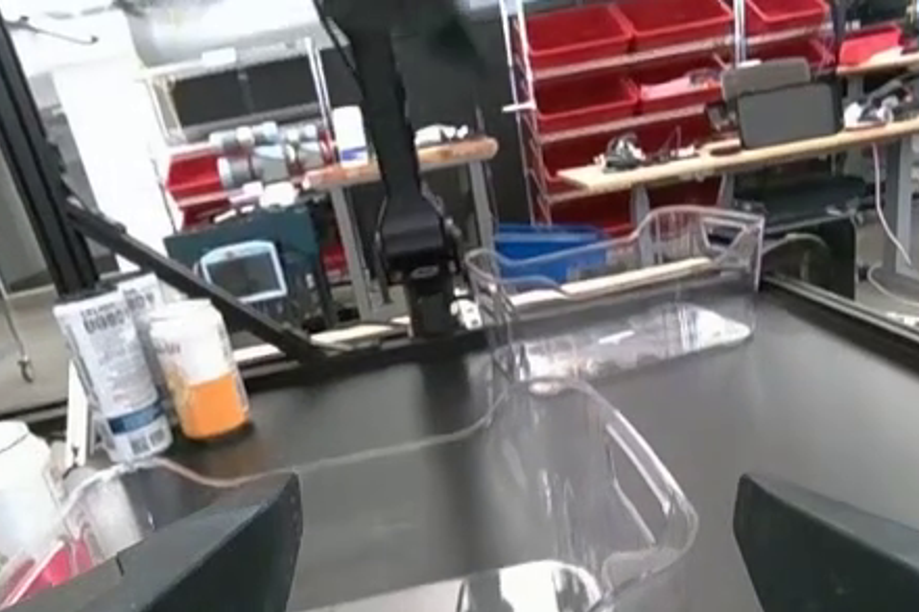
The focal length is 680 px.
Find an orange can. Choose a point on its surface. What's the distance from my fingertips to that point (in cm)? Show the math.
Where the fingertips would meet: pixel (524, 496), depth ~ 10.9 cm
Orange can: pixel (191, 341), depth ~ 58.5 cm
Forward = object depth - fingertip depth = 58.5 - 10.9 = 47.6 cm
Right of the fingertips ~ -24.1 cm
Down from the fingertips ~ -5.3 cm
Straight-line distance = sqrt(forward**2 + right**2 + down**2) = sqrt(47.6**2 + (-24.1)**2 + (-5.3)**2) = 53.6 cm
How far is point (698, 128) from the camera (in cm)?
257.9
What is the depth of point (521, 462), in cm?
47.7
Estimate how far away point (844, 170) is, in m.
2.49
